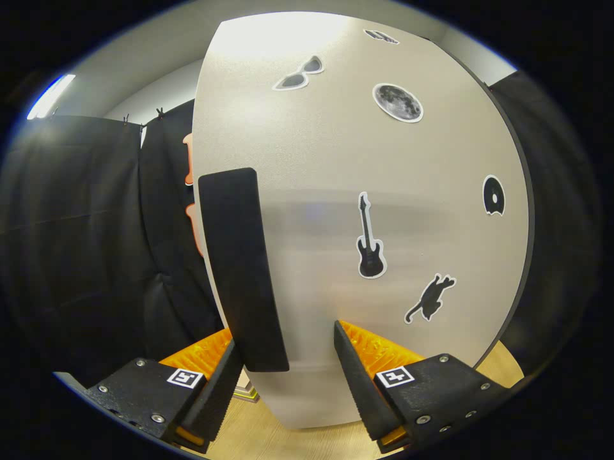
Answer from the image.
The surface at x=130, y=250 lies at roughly 25.9 inches from the camera.
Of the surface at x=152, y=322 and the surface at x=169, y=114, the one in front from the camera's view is the surface at x=152, y=322.
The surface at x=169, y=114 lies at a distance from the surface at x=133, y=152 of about 11.7 inches.
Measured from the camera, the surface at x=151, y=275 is 27.6 inches away.
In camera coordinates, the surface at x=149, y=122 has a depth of 30.4 inches.
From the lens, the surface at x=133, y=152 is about 28.7 inches away.
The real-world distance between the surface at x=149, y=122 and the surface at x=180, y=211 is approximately 28.8 inches.
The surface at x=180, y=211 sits 28.4 inches from the camera.
